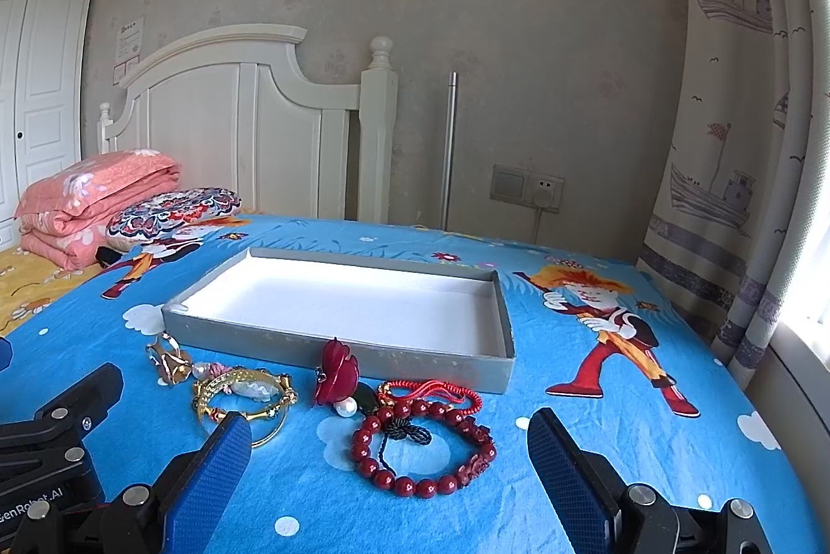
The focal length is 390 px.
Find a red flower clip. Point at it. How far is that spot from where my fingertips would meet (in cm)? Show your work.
Where the fingertips would meet: at (393, 421), depth ≈ 12.9 cm
Red flower clip: at (336, 380), depth ≈ 23.6 cm
Ahead = object depth - fingertip depth = 23.6 - 12.9 = 10.7 cm
Right of the fingertips ≈ -3.4 cm
Down from the fingertips ≈ 0.4 cm
Distance = √(ahead² + right² + down²) = √(10.7² + (-3.4)² + 0.4²) = 11.2 cm
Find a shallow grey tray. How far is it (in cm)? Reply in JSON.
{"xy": [488, 368], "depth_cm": 26.1}
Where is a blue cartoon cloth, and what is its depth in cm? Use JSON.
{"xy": [497, 548], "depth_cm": 16.3}
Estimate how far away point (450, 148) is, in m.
0.80
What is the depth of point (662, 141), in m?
0.66
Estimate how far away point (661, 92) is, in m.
0.61
